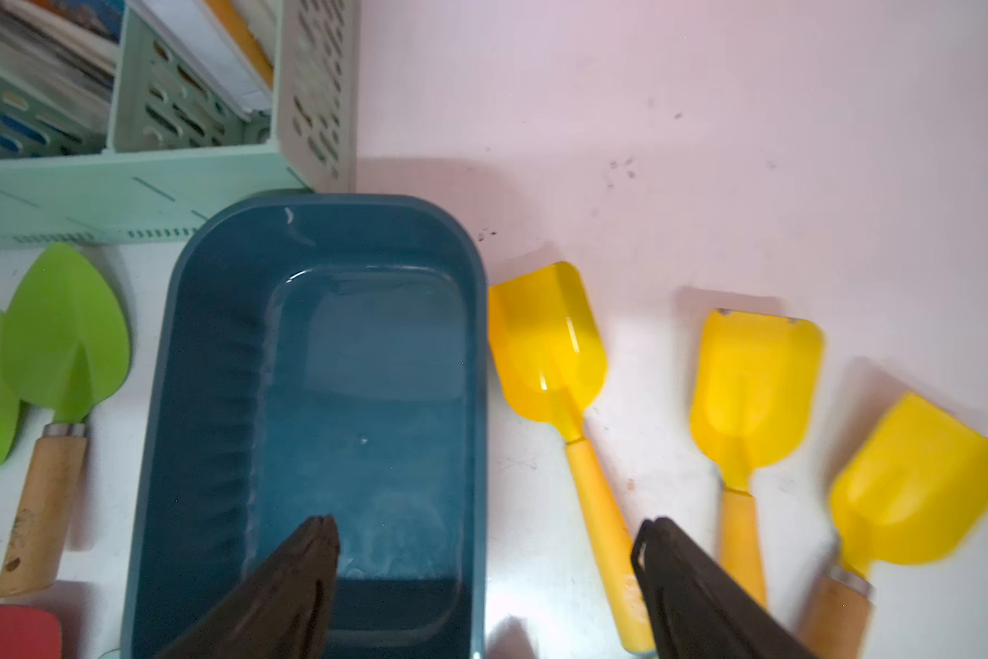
Prompt: How far is the storage box near [215, 355] displaced sideways from the gripper fingers?
Response: 17.9 centimeters left, approximately.

Prompt: Please estimate how far the storage box near [215, 355] lies ahead of the gripper tips along its pointing axis.
Response: About 13.8 centimeters, forward only.

